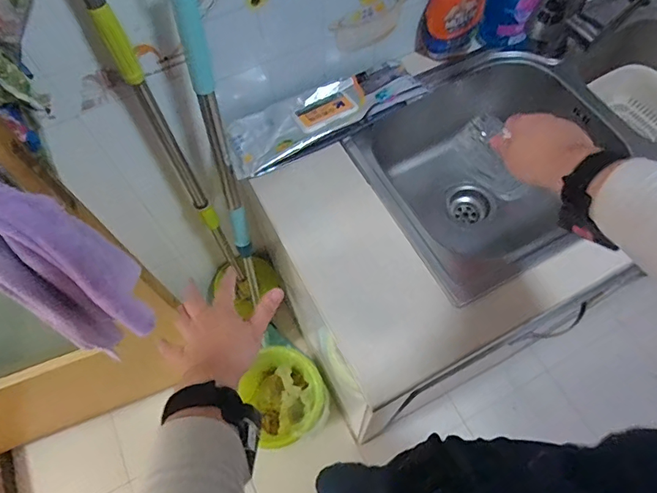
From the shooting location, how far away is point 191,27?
19.96 inches

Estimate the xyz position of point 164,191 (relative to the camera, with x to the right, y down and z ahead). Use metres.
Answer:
(-0.305, -0.102, 0.835)

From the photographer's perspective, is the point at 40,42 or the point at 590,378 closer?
the point at 40,42

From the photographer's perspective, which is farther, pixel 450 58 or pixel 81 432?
pixel 81 432

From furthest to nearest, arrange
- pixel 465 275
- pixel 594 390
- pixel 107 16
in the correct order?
1. pixel 594 390
2. pixel 465 275
3. pixel 107 16

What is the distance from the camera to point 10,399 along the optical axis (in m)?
1.226

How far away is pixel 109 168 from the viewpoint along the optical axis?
71.9 centimetres

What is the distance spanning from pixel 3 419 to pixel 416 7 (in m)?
1.449

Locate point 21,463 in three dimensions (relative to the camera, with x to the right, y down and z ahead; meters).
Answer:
(-0.865, 0.611, 1.270)

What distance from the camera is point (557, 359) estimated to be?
142.7cm

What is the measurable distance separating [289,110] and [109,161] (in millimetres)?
299

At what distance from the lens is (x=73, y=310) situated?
0.623 m

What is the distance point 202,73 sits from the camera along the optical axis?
560 mm

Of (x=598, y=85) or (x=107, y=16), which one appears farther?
(x=598, y=85)

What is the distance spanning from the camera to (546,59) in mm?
824

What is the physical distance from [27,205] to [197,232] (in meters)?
0.518

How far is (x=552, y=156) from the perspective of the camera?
485mm

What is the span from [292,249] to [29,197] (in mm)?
326

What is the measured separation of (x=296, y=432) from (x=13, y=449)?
0.858 metres

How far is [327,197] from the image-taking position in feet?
2.330

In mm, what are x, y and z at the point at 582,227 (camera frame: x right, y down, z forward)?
(267, -20, 474)

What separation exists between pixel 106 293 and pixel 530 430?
125.0cm

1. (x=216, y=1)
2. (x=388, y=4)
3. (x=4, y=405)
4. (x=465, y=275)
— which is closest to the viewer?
(x=216, y=1)
